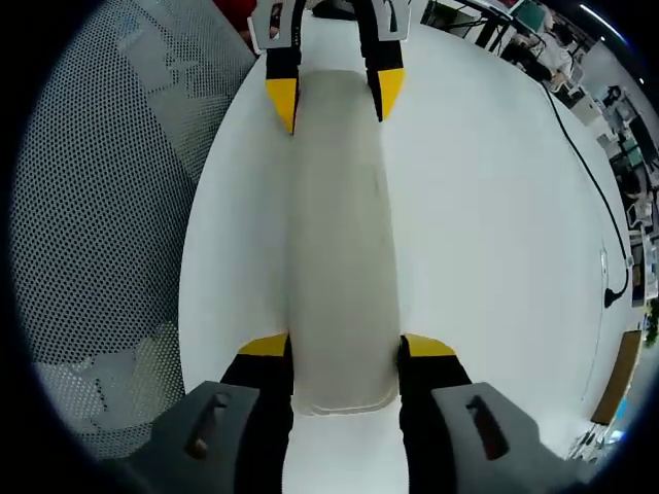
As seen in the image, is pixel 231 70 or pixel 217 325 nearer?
pixel 217 325

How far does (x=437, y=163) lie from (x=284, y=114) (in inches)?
4.89

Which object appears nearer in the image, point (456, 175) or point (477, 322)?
point (477, 322)

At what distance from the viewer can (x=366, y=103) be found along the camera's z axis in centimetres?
12.8

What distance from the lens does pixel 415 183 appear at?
0.498 ft

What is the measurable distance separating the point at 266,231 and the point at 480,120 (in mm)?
246

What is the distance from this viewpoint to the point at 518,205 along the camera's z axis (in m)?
0.157

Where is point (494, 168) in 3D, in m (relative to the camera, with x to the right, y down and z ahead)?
(0.150, -0.071, 0.164)

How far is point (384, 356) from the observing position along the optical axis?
3.77 inches

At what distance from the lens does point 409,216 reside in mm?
146

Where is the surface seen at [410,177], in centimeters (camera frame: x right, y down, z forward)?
(5.2, -4.8, 15.3)

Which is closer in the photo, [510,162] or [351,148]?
[351,148]

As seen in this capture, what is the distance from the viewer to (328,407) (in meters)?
0.089

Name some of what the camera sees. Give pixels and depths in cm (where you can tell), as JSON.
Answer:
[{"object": "case", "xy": [341, 238], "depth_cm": 10.8}, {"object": "chair", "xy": [112, 207]}]

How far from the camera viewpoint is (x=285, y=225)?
14.0 centimetres

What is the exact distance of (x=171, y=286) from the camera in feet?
0.443

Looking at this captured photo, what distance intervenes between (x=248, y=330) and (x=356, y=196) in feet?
0.350
